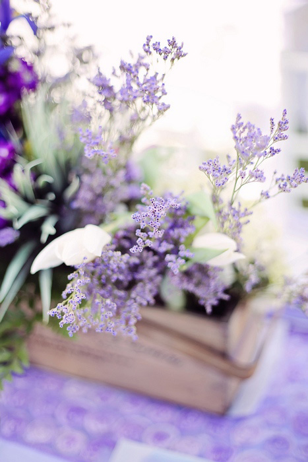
<question>Which object has the greater depth, the wooden crate at pixel [165, 356] or the lavender flower sprig at pixel [151, 218]? Format: JSON</question>
<answer>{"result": "wooden crate"}</answer>
<question>The length of the white flower petal at pixel [72, 248] is what, in centimetres? Format: JSON</question>
<answer>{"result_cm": 6.4}</answer>
<question>Determine whether the green leaf at pixel [45, 291] is narrower than 2 cm. Format: JSON</question>
<answer>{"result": true}</answer>
<question>Distance of the green leaf at pixel [45, 291] relative to the lavender flower sprig at pixel [151, 218], in centimetres? Format: JSON</question>
<answer>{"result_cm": 16.5}</answer>
<question>The white flower petal at pixel [72, 248] to the wooden crate at pixel [165, 356], how far, in centimetres? Format: JSON</question>
<answer>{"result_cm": 22.9}</answer>
<question>What's the camera's distance to the wooden box side panel at pixel [135, 367], in centimetres? Format: JSON</question>
<answer>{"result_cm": 67.8}</answer>
